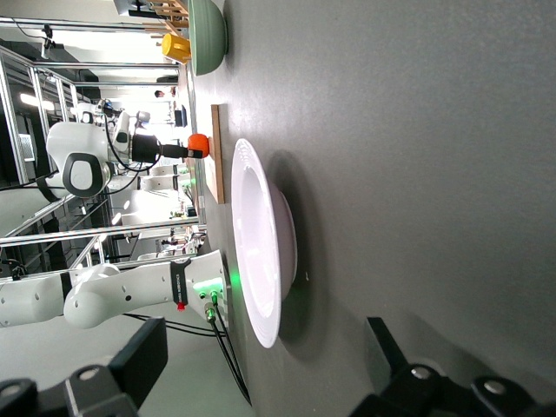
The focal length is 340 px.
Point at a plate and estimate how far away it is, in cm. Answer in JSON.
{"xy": [274, 268], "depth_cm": 26.1}
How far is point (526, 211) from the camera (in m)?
0.10
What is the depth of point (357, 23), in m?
0.19
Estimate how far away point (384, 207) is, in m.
0.18
